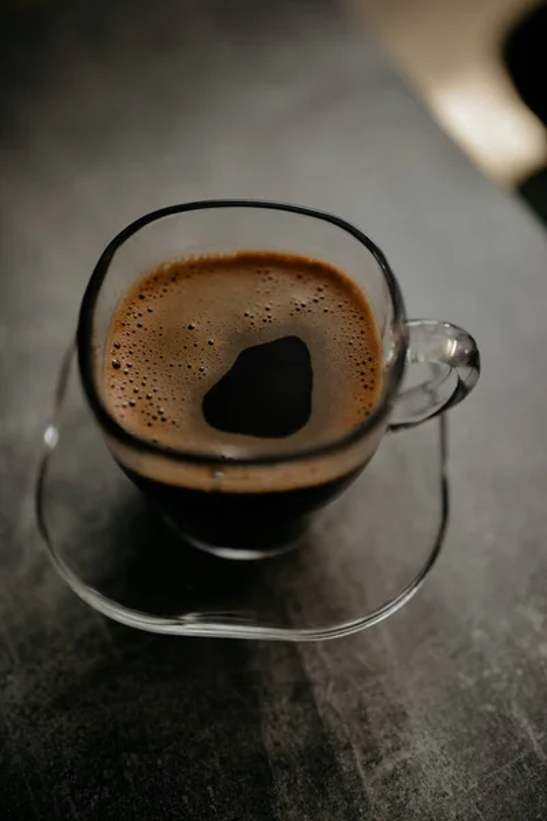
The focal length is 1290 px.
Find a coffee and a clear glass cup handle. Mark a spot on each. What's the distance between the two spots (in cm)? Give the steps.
Coffee: pixel (244, 381), depth: about 29.0 cm
Clear glass cup handle: pixel (435, 371), depth: about 31.1 cm
Offset in the image plane: about 4.6 cm
Depth offset = 31.1 - 29.0 = 2.1 cm
Total distance = sqrt(offset in the image plane^2 + depth offset^2) = sqrt(4.6^2 + 2.1^2) = 5.1 cm
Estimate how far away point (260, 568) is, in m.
0.310
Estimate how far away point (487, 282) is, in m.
0.364
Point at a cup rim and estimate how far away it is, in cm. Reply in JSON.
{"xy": [208, 457], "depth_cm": 25.7}
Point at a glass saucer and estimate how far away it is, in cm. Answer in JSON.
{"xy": [241, 593], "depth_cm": 30.7}
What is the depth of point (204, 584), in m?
0.307
